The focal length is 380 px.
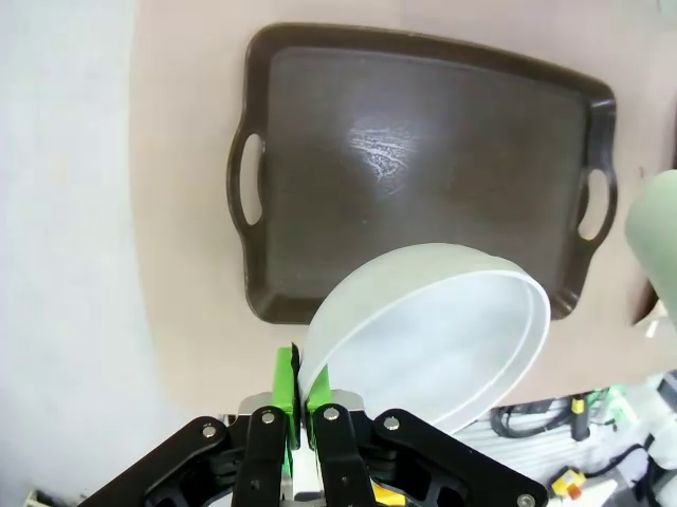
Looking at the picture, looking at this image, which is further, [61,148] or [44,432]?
[44,432]

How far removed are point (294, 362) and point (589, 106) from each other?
0.422 meters

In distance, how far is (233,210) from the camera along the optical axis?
0.331 metres

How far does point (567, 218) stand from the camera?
1.266 ft

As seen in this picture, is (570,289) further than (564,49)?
Yes

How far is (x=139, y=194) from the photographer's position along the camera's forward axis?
35.6cm

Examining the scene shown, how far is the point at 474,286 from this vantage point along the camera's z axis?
0.520 ft

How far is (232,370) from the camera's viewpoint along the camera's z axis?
43.8 centimetres

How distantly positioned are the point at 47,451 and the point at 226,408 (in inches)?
88.92

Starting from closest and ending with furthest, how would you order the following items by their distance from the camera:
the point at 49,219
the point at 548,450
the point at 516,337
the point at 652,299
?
1. the point at 516,337
2. the point at 49,219
3. the point at 652,299
4. the point at 548,450

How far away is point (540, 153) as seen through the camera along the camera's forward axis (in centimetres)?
35.7

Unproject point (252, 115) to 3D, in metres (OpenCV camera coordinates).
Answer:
(-0.069, -0.128, 0.317)

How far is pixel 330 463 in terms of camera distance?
3.38 inches

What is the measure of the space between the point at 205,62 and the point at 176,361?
1.104 feet

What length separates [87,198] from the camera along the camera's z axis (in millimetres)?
376

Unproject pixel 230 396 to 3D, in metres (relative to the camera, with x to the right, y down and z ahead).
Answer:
(-0.127, 0.171, 0.453)

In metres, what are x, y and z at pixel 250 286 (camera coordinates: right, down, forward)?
(-0.080, 0.025, 0.377)

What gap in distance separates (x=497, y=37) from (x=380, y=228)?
0.235 m

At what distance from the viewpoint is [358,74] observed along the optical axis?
0.323 m

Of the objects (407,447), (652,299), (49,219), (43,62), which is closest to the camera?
(407,447)

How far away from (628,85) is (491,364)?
418 mm

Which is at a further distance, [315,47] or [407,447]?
[315,47]

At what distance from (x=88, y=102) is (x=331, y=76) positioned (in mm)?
249
